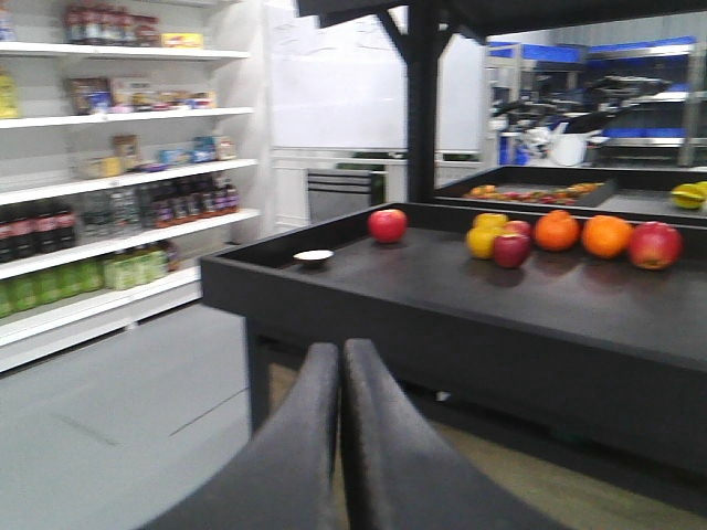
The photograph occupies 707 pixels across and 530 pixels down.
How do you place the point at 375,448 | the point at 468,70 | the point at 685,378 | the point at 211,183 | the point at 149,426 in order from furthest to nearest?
the point at 211,183, the point at 468,70, the point at 149,426, the point at 685,378, the point at 375,448

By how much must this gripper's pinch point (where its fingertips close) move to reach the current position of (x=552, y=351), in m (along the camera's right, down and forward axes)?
(0.262, 0.103, 0.554)

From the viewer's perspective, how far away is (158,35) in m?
2.893

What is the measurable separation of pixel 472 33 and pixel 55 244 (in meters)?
2.023

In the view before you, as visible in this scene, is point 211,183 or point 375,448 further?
point 211,183

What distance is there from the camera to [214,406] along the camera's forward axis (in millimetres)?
1975

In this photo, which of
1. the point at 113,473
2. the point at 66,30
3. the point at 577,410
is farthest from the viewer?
the point at 66,30

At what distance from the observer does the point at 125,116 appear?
8.642 feet

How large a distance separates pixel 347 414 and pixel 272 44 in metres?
2.844

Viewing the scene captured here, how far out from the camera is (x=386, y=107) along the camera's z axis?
2419 millimetres

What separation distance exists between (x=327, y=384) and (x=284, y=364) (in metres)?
1.036

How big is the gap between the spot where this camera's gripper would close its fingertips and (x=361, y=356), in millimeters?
16

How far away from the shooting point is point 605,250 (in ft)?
3.825

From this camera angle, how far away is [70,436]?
184.1cm

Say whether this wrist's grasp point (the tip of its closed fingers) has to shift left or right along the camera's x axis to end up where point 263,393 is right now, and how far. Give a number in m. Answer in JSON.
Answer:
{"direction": "left", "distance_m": 0.160}

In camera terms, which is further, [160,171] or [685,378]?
[160,171]

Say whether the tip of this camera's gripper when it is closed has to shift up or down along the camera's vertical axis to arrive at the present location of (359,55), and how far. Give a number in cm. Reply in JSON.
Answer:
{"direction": "up", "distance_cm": 87.0}

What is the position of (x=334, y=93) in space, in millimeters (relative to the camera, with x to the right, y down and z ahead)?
(-24, -709, 2580)

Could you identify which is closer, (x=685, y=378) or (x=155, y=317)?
(x=685, y=378)

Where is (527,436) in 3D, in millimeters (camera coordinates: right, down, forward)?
(268, 276, 784)

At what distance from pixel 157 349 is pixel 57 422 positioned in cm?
58.3

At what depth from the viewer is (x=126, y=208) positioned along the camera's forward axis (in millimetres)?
2746

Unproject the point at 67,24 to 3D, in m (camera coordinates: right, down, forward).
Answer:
(-1.284, -1.037, 2.609)

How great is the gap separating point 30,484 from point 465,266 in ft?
4.626

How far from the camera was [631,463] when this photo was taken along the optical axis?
2.282ft

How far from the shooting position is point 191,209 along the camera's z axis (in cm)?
300.7

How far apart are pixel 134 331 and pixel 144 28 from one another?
5.090 ft
